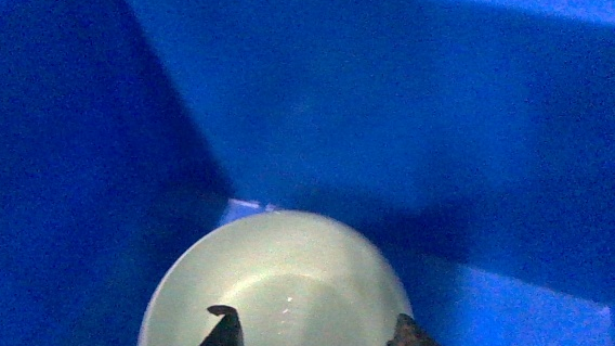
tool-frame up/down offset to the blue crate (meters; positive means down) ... -0.036
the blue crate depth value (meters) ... 0.205
